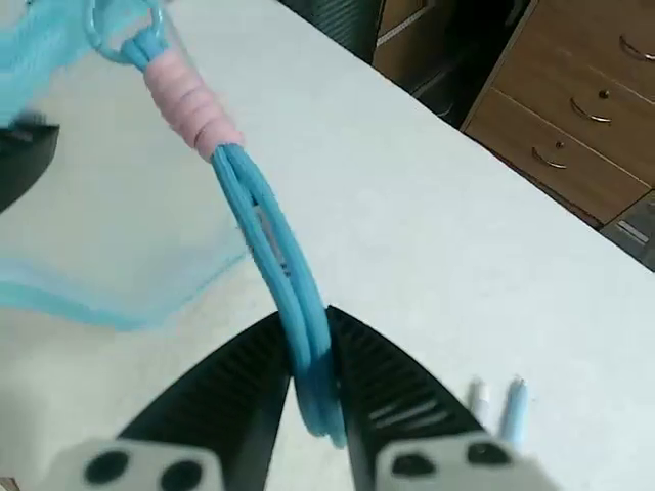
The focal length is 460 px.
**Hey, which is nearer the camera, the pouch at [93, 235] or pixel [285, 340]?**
Pixel [285, 340] is closest.

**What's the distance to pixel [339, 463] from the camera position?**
That's 35.9 centimetres.

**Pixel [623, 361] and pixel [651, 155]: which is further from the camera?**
I'd go with pixel [651, 155].

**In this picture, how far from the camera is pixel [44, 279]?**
I'd say 39.9 centimetres.

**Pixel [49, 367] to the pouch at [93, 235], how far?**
Somewhere around 12.1 centimetres.

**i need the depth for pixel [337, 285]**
42.9 centimetres or so.

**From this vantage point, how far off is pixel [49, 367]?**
36.5 centimetres, roughly.

